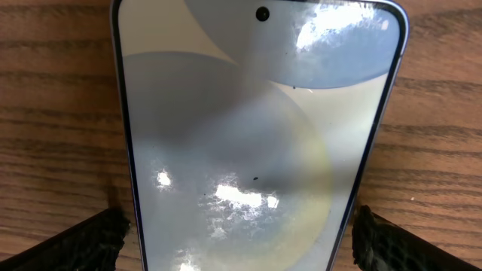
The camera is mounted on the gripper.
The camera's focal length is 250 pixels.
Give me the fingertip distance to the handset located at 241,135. 4.0 cm in a straight line.
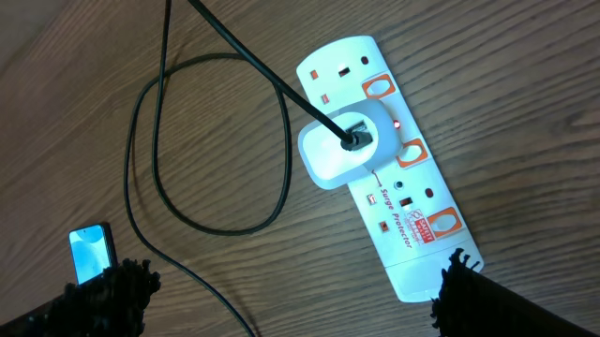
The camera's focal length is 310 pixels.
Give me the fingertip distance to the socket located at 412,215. 15.0 cm in a straight line.
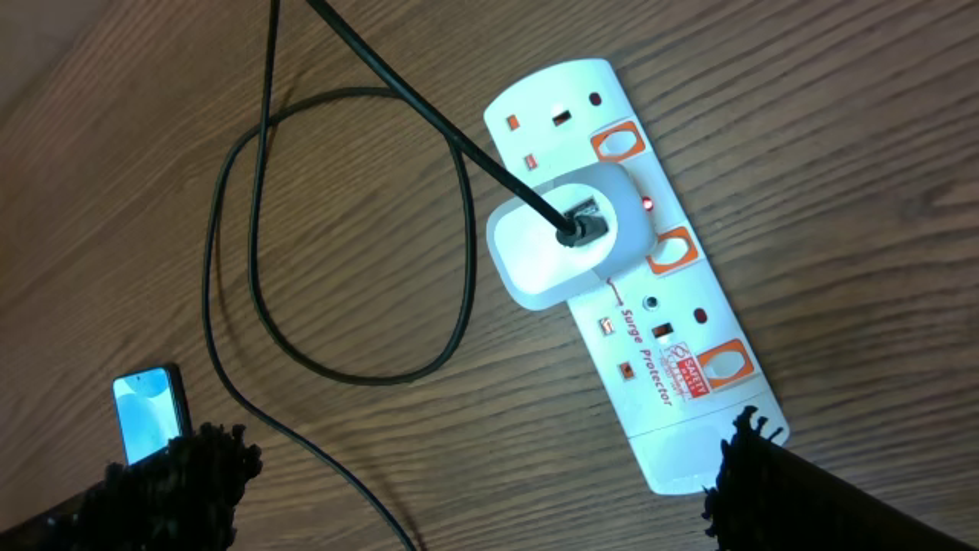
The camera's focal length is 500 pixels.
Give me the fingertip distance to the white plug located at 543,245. 12.5 cm in a straight line.
